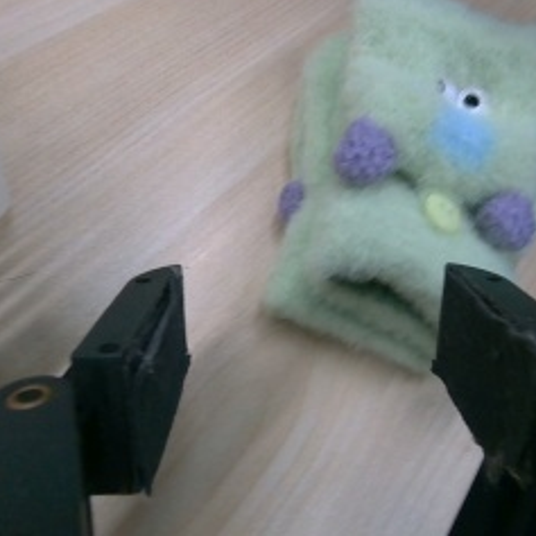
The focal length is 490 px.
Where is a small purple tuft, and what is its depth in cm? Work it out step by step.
Location: (365, 157)
Edges: (365, 118), (365, 184)
Span in the image = 184 - 118 = 66 px
Real span ≈ 1.8 cm
Depth = focal length * real span / span in the image = 490 * 1.8 / 66 = 13.4 cm
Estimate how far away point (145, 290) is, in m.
0.09
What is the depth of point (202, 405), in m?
0.13
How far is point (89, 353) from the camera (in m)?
0.07
